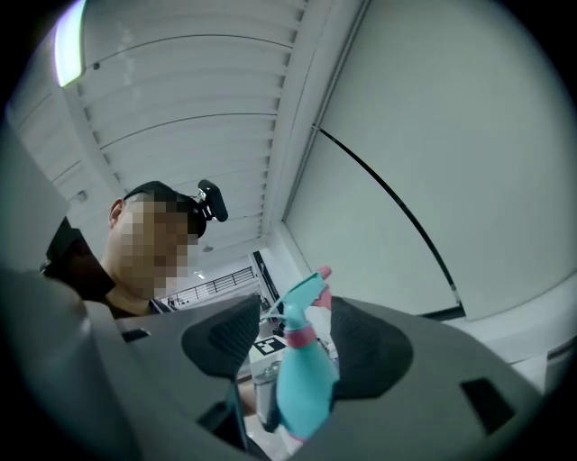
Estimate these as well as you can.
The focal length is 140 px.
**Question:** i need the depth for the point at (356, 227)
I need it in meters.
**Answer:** Somewhere near 1.270 meters.

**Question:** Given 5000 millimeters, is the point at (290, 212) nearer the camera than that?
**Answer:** Yes.

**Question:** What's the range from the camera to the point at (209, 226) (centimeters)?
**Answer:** The point at (209, 226) sits about 225.8 centimeters away.

